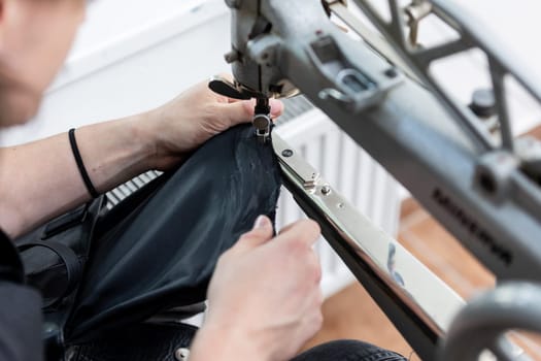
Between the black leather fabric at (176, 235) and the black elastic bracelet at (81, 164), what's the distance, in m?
0.135
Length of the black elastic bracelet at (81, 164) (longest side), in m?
0.065
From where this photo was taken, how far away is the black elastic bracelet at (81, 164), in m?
1.045
